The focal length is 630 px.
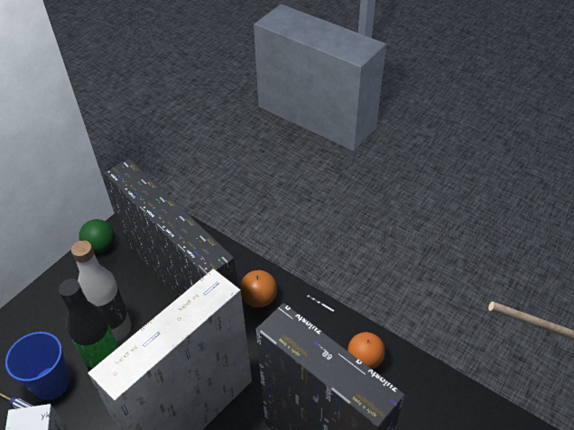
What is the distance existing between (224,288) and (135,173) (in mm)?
348

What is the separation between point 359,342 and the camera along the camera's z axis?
104.8 cm

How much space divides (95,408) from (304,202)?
4.528 feet

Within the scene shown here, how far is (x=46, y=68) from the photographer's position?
122.4cm

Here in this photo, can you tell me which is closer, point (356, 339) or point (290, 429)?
point (290, 429)

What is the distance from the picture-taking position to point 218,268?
96.8 cm

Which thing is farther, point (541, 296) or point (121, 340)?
point (541, 296)

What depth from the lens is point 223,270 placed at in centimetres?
98.1

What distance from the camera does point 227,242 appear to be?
1.264 metres

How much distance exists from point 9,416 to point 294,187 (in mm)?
1538

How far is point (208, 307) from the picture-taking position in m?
0.842

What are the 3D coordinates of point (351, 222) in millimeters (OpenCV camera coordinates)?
(229, 26, 2247)

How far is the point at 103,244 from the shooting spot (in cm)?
121.3

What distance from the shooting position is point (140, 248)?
3.913ft

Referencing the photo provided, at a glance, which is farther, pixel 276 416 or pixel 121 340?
pixel 121 340

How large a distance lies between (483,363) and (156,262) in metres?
1.150

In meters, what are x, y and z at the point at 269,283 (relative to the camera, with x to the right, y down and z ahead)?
(-0.031, 0.122, 1.127)
